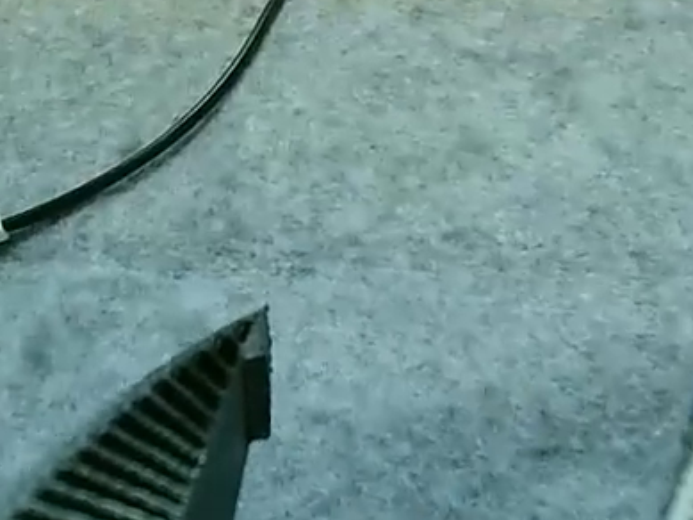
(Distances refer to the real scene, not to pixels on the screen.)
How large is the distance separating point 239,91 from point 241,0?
0.04m

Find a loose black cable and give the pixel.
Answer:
(166, 138)

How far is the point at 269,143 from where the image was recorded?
24.2 centimetres

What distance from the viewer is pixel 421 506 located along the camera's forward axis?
0.648 feet

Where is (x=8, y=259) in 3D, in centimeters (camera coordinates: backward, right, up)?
(-23.2, -9.9, 0.0)

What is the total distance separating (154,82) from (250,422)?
166 millimetres

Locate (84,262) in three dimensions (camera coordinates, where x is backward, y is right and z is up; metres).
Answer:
(-0.230, -0.075, -0.001)

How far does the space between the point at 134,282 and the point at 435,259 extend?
8.5 centimetres

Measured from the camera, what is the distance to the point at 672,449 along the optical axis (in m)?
0.20

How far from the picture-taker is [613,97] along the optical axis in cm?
24.1

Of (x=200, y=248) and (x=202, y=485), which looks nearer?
(x=202, y=485)

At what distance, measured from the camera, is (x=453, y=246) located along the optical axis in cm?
22.4

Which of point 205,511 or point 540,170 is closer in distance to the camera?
point 205,511

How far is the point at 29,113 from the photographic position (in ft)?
0.83

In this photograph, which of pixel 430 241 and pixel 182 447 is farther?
pixel 430 241

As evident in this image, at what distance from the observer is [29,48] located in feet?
0.86

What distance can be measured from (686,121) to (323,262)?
113 mm

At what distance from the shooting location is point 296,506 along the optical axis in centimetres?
19.9
